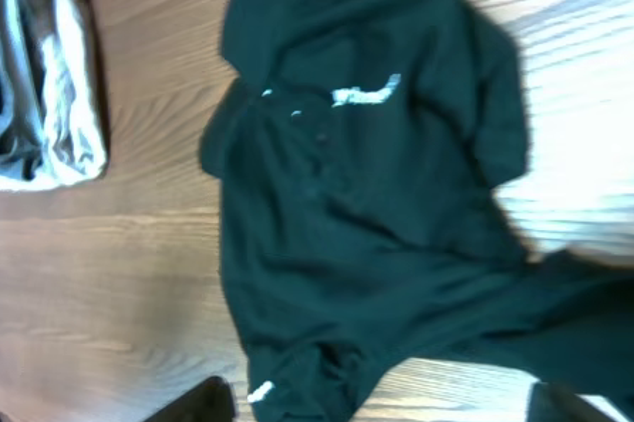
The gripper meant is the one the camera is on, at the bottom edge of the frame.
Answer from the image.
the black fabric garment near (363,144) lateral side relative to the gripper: left
